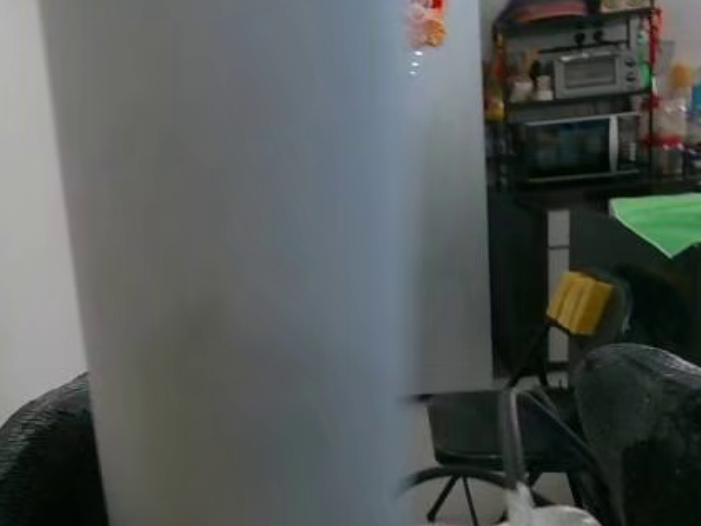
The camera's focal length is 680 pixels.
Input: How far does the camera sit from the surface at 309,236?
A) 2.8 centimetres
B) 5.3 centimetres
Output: B) 5.3 centimetres
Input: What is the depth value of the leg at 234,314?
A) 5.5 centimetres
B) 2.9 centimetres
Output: A) 5.5 centimetres
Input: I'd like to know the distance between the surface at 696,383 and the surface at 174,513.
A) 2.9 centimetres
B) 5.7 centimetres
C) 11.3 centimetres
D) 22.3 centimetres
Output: B) 5.7 centimetres
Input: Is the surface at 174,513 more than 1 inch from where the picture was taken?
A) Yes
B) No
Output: A) Yes
